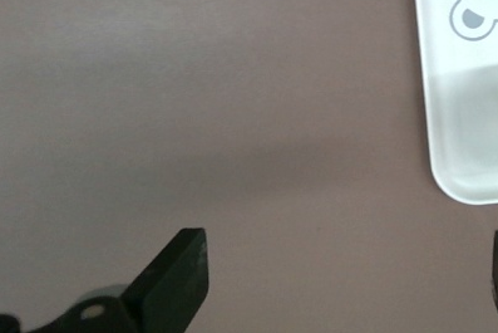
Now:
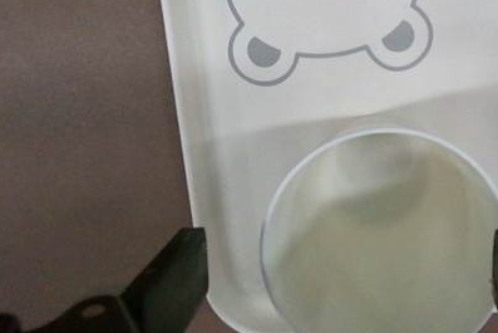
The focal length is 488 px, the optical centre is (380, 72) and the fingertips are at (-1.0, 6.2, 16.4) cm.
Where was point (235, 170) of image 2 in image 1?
[452, 95]
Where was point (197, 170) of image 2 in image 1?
[430, 94]
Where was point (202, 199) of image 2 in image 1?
[433, 113]
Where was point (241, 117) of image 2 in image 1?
[456, 61]
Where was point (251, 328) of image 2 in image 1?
[460, 196]
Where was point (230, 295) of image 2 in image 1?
[447, 175]
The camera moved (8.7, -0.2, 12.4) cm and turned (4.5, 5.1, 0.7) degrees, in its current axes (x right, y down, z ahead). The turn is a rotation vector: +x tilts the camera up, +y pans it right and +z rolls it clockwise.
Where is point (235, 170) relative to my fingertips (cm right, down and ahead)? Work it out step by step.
In image 1: (452, 95)
Lens distortion: small
With the camera's turn undone = (452, 95) rotated by (-4.5, -5.1, -0.7) degrees = (409, 133)
Parallax in x = 409 - 235 = 174 px
Pixels from centre = 409 - 380 = 29 px
Depth = (focal length · move right - pixels from centre · move ahead) / parallax = (488 · 8.7 - 29 · 12.4) / 174 = (4245.6 - 359.6) / 174 = 3886 / 174 = 22.3 cm
Right of the camera = (x - centre x) · depth / focal length = (235 - 380) · 22.3 / 488 = -6.6 cm
Down from the camera = (y - centre y) · depth / focal length = (170 - 72) · 22.3 / 488 = 4.5 cm
Offset = (right, down, depth) - fingertips = (-6.6, 4.5, 22.3) - (-1.0, 6.2, 16.4) = (-5.6, -1.7, 5.9) cm
Between the fingers? no
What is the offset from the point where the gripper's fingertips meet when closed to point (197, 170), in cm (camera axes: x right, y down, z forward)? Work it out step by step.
In image 1: (430, 94)
Lens distortion: small
With the camera's turn undone = (430, 94) rotated by (-4.5, -5.1, -0.7) degrees = (387, 132)
Parallax in x = 387 - 197 = 190 px
Pixels from centre = 387 - 380 = 7 px
Depth = (focal length · move right - pixels from centre · move ahead) / parallax = (488 · 8.7 - 7 · 12.4) / 190 = (4245.6 - 86.8) / 190 = 4158.8 / 190 = 21.9 cm
Right of the camera = (x - centre x) · depth / focal length = (197 - 380) · 21.9 / 488 = -8.2 cm
Down from the camera = (y - centre y) · depth / focal length = (170 - 72) · 21.9 / 488 = 4.4 cm
Offset = (right, down, depth) - fingertips = (-8.2, 4.4, 21.9) - (-1.0, 6.2, 16.4) = (-7.2, -1.8, 5.5) cm
Between the fingers? no
